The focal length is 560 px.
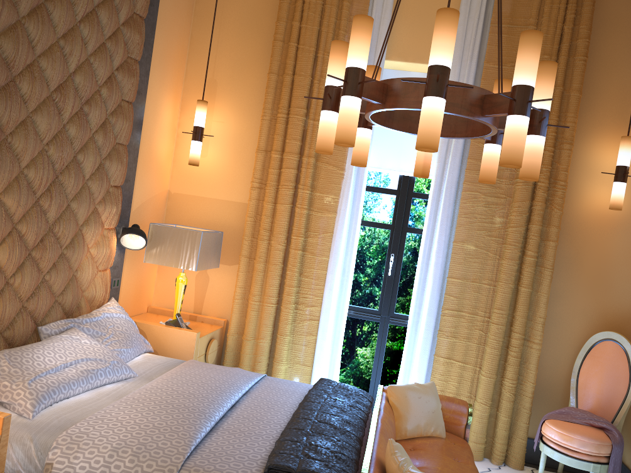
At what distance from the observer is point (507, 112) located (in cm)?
226

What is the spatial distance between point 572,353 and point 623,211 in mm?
1152

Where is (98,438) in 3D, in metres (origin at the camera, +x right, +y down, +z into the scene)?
(-0.94, 0.87, 2.40)

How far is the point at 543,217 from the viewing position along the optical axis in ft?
13.8

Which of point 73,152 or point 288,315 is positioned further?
point 288,315

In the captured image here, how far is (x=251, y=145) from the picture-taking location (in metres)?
4.72

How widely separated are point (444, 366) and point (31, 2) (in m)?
3.58

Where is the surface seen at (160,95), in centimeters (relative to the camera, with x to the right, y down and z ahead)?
(-123, -112, 445)

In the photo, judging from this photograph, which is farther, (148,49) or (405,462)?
(148,49)

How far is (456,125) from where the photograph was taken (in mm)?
2843

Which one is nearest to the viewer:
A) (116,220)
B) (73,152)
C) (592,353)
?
(73,152)

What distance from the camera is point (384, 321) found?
189 inches

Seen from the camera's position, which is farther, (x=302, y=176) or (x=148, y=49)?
(x=302, y=176)

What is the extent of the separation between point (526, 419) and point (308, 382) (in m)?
1.69

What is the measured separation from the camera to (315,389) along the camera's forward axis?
3416 millimetres

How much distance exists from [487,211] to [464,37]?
1.36m

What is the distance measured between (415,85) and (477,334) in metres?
2.52

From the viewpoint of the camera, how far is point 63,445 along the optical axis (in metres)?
2.34

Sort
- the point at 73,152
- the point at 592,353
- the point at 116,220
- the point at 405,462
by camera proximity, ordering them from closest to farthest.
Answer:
1. the point at 405,462
2. the point at 73,152
3. the point at 116,220
4. the point at 592,353

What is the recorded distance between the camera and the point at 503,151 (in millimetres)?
2225

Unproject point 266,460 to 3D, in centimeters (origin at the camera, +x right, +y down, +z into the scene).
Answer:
(-21, 98, 243)

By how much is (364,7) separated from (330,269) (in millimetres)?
2086

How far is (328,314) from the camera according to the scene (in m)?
4.44
